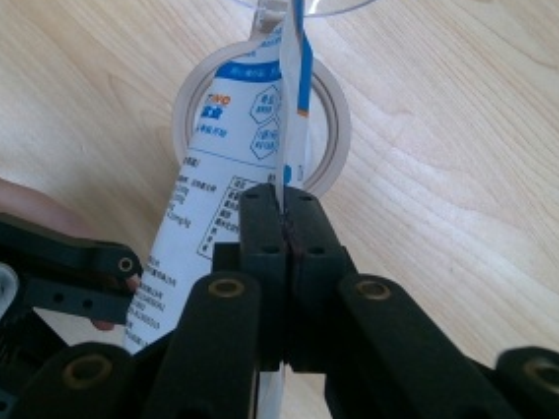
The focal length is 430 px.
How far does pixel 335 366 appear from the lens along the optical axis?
0.078 meters

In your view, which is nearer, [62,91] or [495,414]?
[495,414]

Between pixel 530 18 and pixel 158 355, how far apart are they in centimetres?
34.2

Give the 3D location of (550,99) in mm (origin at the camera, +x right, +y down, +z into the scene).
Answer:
(183, -75, 308)

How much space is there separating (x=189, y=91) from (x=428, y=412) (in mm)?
162

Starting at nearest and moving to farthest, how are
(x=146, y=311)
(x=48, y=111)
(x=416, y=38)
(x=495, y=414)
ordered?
(x=495, y=414)
(x=146, y=311)
(x=48, y=111)
(x=416, y=38)

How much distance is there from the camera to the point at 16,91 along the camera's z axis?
10.16 inches

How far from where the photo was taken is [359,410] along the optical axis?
6.9 centimetres

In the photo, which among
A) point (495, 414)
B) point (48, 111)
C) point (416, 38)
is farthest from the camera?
point (416, 38)

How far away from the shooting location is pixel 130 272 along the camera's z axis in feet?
0.513

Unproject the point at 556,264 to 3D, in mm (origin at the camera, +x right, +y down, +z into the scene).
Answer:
(187, 38, 309)

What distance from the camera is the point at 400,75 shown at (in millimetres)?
293

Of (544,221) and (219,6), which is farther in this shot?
(544,221)

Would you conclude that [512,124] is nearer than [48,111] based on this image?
No

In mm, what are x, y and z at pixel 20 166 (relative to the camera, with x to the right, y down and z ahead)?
(-166, -28, 259)

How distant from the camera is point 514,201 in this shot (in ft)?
0.999

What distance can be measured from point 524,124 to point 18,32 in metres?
0.341

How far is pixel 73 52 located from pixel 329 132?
182 millimetres

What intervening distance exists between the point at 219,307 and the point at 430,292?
0.845 ft

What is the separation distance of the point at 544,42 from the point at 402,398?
13.04 inches

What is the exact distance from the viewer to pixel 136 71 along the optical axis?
269 millimetres

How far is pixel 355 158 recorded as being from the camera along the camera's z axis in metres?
0.289

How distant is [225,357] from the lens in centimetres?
5.7
